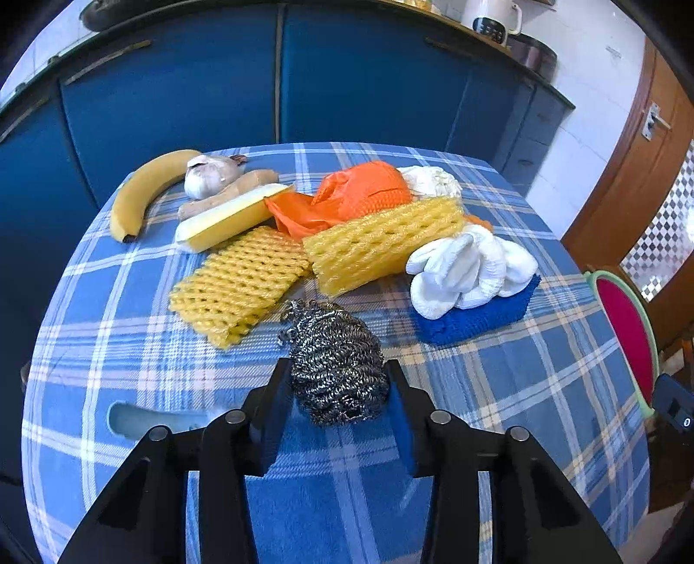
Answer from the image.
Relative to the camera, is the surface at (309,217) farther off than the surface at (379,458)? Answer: Yes
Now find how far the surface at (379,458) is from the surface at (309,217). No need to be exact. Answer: Straight line: 134mm.
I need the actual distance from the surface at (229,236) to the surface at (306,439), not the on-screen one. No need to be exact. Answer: The distance is about 131mm.
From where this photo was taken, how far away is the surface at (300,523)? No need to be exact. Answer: Roughly 88mm from the viewpoint.
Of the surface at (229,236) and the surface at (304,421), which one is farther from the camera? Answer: The surface at (229,236), by depth.
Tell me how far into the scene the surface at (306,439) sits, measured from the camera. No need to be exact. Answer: The depth is 114mm.
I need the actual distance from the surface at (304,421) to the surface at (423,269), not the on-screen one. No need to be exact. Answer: Somewhere around 91mm.
